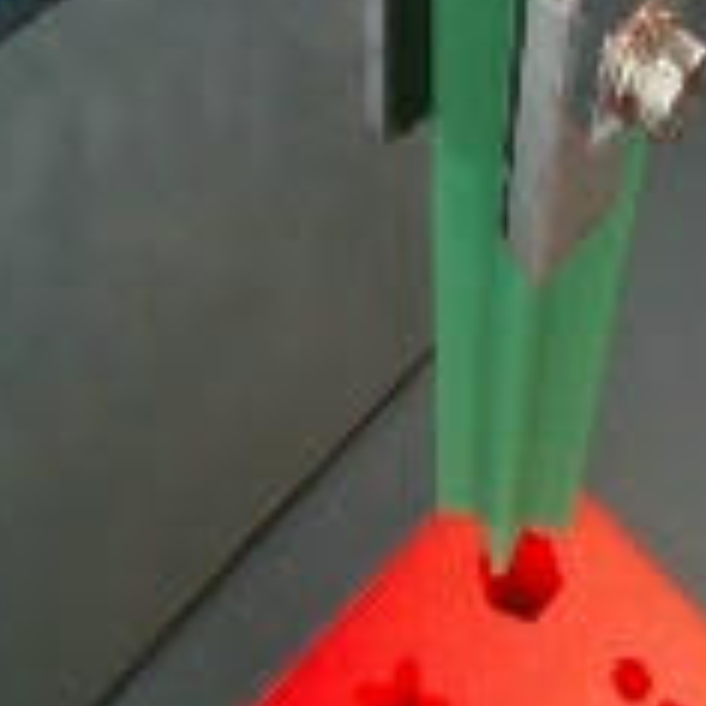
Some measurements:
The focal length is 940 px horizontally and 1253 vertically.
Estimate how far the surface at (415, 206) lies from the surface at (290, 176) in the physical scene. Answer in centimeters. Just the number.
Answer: 7.5
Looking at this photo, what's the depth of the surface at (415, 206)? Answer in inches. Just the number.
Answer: 20.3
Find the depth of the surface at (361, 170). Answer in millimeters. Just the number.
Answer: 499
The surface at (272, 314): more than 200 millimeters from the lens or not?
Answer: yes
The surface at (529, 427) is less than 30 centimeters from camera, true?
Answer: yes
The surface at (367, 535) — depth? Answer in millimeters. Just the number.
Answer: 472
